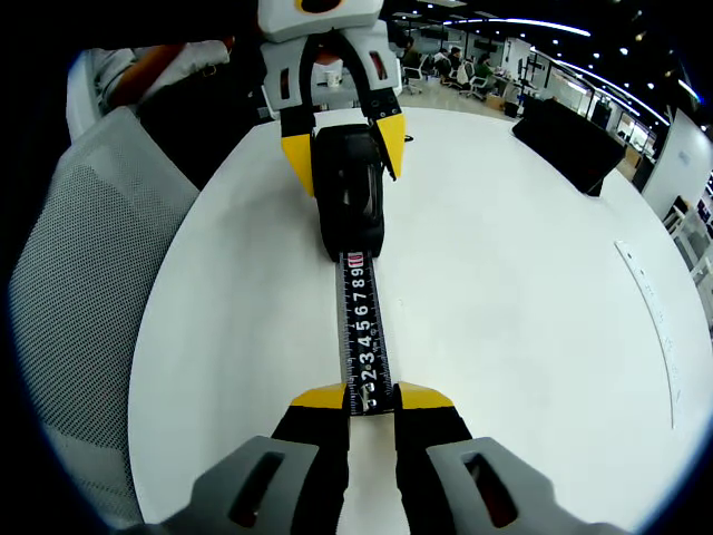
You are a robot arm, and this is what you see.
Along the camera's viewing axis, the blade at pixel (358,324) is 13.6cm out.
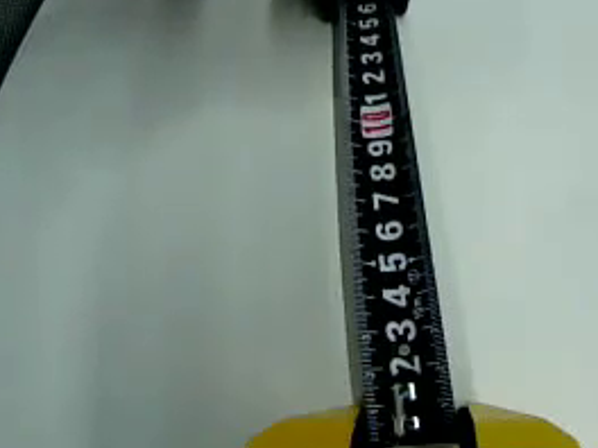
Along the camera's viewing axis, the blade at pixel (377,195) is 14.3cm out.
